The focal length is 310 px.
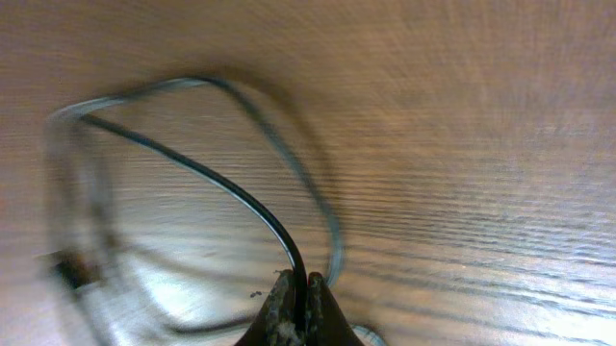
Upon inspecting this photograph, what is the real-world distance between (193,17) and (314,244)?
9.9 cm

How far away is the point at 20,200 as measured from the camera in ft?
0.51

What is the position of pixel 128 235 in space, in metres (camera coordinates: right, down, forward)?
(-0.081, 0.029, 0.143)

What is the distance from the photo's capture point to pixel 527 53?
0.10 meters

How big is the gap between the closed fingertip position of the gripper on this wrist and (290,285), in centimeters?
1.6

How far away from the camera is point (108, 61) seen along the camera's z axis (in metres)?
0.13

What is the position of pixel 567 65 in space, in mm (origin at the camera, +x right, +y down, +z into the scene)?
(79, -32, 93)

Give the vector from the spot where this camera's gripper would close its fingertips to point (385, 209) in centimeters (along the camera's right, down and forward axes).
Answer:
(2.9, -2.1, 1.8)

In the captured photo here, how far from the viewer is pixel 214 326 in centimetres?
13.9

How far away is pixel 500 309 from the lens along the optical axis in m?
0.11

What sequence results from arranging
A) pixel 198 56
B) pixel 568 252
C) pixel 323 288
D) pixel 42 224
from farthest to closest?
pixel 42 224 > pixel 198 56 > pixel 568 252 > pixel 323 288

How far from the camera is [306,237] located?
0.399 ft

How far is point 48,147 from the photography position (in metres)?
0.15

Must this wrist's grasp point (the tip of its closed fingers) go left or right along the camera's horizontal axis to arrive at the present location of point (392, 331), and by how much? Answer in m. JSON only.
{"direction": "right", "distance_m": 0.033}

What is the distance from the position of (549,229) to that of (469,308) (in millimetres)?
38

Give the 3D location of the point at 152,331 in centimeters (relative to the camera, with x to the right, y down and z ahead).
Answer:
(-7.3, 7.6, 14.8)

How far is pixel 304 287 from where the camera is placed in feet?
0.27

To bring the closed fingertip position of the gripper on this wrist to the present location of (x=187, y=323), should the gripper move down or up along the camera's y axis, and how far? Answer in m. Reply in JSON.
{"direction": "down", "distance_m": 0.035}

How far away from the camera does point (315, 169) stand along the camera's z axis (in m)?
0.12

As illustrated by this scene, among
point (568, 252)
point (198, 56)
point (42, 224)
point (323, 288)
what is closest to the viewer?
point (323, 288)

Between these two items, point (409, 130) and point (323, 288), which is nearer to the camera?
point (323, 288)

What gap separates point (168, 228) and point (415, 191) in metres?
0.10

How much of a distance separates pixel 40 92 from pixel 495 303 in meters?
0.21

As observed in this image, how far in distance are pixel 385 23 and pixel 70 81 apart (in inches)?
5.33

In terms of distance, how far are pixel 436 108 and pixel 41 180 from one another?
0.589ft

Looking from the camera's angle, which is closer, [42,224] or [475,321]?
[475,321]
